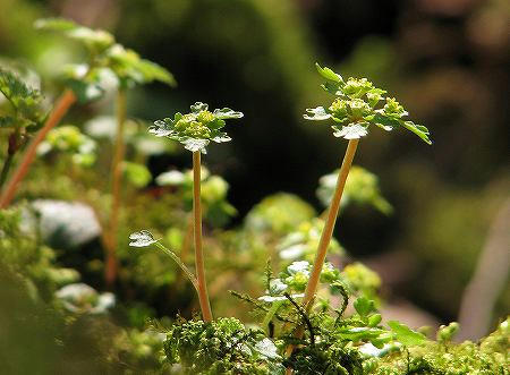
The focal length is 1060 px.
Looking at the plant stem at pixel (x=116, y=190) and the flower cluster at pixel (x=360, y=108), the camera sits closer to the flower cluster.
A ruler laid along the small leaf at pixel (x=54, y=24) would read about 0.011 m.
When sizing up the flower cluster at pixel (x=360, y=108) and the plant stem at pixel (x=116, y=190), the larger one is the plant stem.
